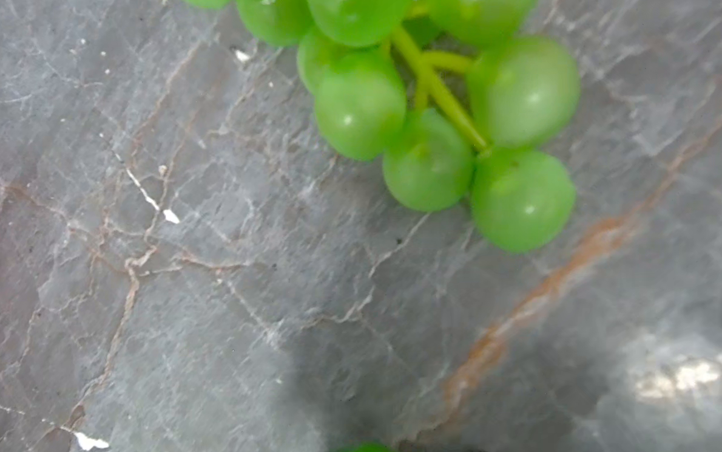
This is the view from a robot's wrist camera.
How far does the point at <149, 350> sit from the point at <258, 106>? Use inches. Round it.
Approximately 3 inches.
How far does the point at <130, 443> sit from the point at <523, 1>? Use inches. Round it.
Approximately 6 inches.
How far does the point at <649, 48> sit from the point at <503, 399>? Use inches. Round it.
Approximately 3 inches.
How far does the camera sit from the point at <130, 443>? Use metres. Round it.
Approximately 0.13 metres.
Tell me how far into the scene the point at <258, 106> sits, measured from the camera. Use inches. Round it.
Approximately 4 inches.
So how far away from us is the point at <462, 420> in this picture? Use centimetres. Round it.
Approximately 10 centimetres.
